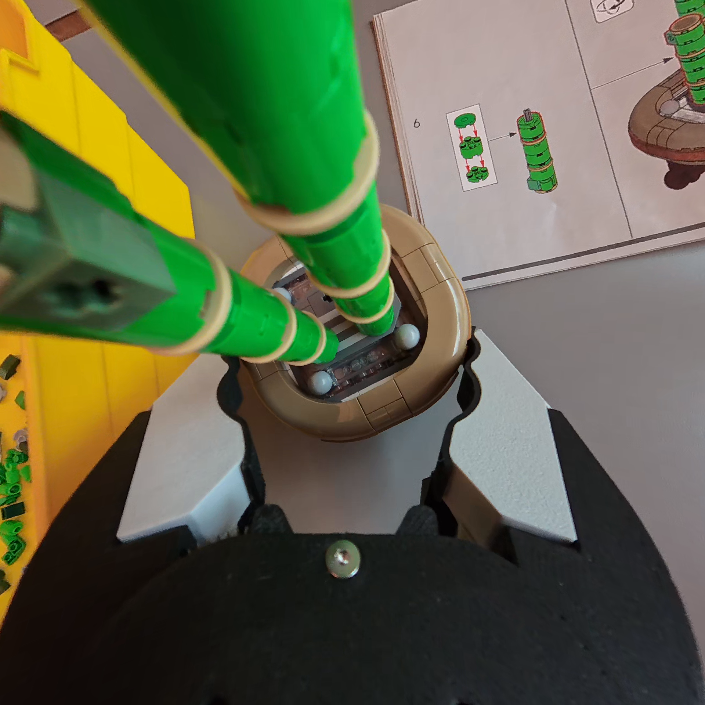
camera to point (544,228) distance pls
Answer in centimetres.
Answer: Roughly 15.6 centimetres.
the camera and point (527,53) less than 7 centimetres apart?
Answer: no
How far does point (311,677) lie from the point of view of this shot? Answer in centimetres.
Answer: It's 3.9 centimetres away.
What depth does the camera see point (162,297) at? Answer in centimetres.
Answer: 3.6 centimetres from the camera.
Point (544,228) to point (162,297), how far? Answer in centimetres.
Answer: About 18.2 centimetres.
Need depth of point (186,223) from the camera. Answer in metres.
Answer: Maybe 0.184 metres.
